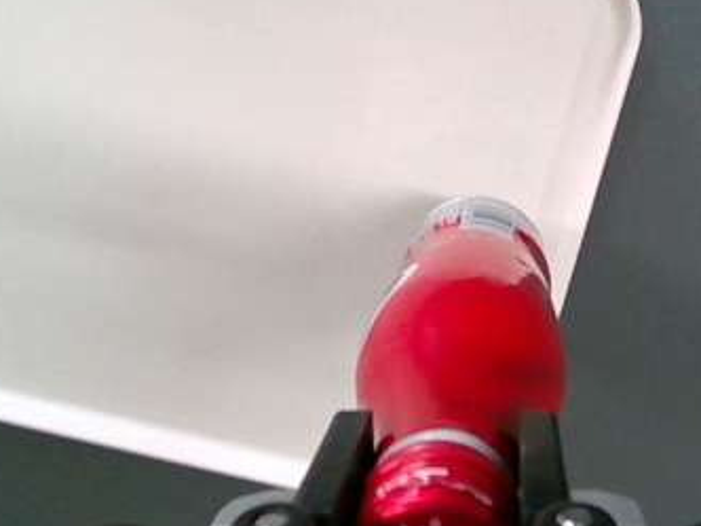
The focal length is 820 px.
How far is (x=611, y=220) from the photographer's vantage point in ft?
1.154

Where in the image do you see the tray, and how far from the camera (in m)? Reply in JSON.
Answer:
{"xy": [117, 136], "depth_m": 0.369}

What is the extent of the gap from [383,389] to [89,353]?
0.818 ft

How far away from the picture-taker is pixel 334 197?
36.4cm

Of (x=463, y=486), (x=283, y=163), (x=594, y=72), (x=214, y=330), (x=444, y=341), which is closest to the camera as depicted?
(x=463, y=486)

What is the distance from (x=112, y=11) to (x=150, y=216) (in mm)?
89

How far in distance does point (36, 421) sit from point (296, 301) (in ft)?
0.440

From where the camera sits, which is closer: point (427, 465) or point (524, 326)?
point (427, 465)

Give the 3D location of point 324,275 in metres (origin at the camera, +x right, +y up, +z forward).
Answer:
(-0.010, -0.005, 0.375)

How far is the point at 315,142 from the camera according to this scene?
0.359m

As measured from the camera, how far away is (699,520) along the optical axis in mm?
385

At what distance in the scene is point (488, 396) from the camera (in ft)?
0.564

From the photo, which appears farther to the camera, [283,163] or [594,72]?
[283,163]

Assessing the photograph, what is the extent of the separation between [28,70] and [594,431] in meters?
0.300

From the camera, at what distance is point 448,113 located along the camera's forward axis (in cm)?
34.8

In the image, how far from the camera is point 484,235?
0.253 metres

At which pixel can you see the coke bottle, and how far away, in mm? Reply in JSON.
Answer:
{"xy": [459, 345], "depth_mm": 182}

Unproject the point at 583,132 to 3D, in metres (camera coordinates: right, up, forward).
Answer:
(0.102, 0.057, 0.342)

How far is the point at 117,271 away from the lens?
38.6cm
